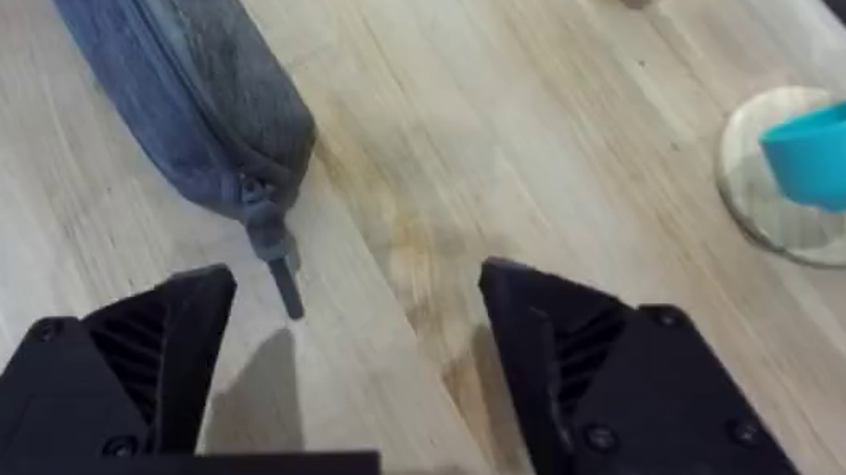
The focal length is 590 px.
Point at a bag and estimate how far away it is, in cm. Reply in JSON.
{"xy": [191, 76], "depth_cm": 24.1}
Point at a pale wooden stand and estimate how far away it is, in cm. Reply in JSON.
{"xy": [813, 235], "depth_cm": 29.6}
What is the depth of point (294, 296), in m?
0.292
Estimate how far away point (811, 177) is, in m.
0.245
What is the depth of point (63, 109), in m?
0.324
